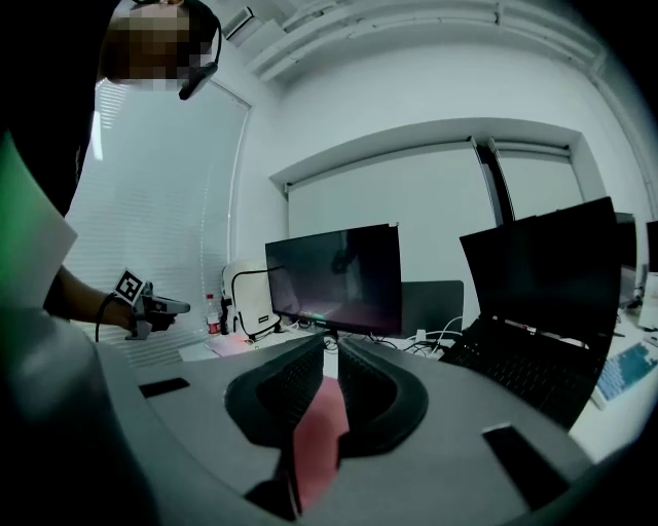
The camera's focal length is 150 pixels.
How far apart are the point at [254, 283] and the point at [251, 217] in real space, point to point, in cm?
About 47.7 cm.
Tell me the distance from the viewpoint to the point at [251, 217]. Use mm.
About 923 mm.
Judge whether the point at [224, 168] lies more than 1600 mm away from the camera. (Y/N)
N.
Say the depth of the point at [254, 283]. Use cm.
About 69.7 cm.
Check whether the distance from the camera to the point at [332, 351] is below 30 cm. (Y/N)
N.
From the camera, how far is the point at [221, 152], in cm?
About 72.2 cm.
